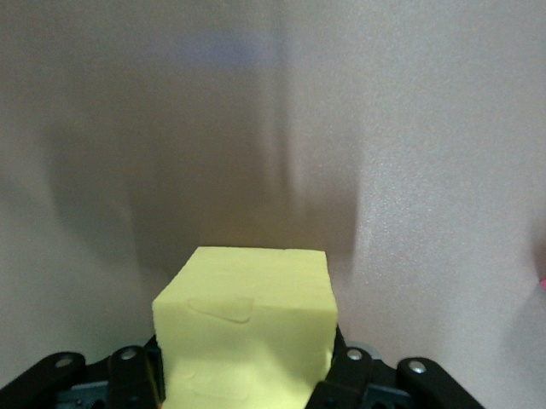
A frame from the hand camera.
<question>Looking at this photo, what's the depth of the spot at pixel (425, 87)? A rough figure will do.</question>
<answer>5 inches</answer>
<question>Check which of the spot at pixel (277, 101) and the yellow block at (246, 314) is farther from the camera.</question>
<answer>the spot at pixel (277, 101)</answer>
<question>Is distance camera to the spot at pixel (18, 285) smaller than 4 inches? (yes/no)</question>
<answer>no</answer>
<question>Depth estimate for the spot at pixel (368, 218), please. A rough figure will do.</question>
<answer>6 inches</answer>
<question>Depth of the spot at pixel (502, 91) from the viewer? A rough figure will do.</question>
<answer>5 inches</answer>
<question>What's the distance from my viewpoint to the spot at pixel (412, 274)? A rough figure will do.</question>
<answer>6 inches</answer>
<question>How far into the scene is the spot at pixel (155, 20), counting from the camera? A rough figure will do.</question>
<answer>5 inches</answer>
<question>What's the spatial distance between the spot at pixel (18, 285) and the yellow block at (246, 314)? A rough figure will do.</question>
<answer>6 inches</answer>
